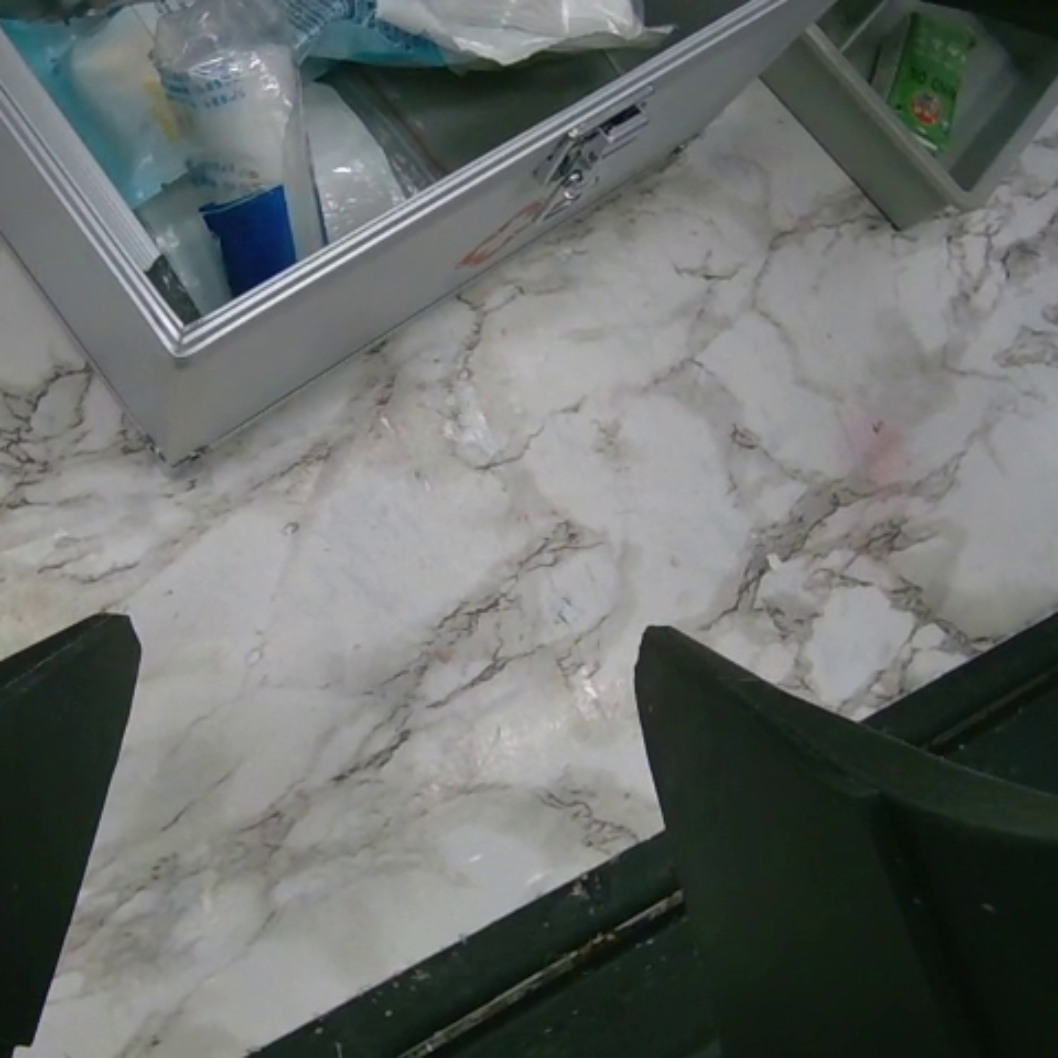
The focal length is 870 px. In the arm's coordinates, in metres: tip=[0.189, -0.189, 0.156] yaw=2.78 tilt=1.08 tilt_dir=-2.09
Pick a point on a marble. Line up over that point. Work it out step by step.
Marble: pixel (748, 417)
Spot straight below the gripper: (274, 673)
Gap right in the picture ~ 0.188 m
Gap up in the picture ~ 0.104 m
Picture right, in the arm's axes = (cos(yaw), sin(yaw)) = (cos(2.78), sin(2.78)) = (-0.935, 0.354)
Picture up, in the arm's axes = (-sin(yaw), cos(yaw)) = (-0.354, -0.935)
Move = gap right * picture right + gap up * picture up = 0.188 * (-0.935, 0.354) + 0.104 * (-0.354, -0.935) = (-0.213, -0.031) m
Goal = tip + move = (0.189, -0.189) + (-0.213, -0.031) = (-0.024, -0.220) m
Length of the move = sqrt((-0.213)**2 + (-0.031)**2) = 0.215 m
Lined up already (within 0.02 m)? 0.215 >= 0.02, so no
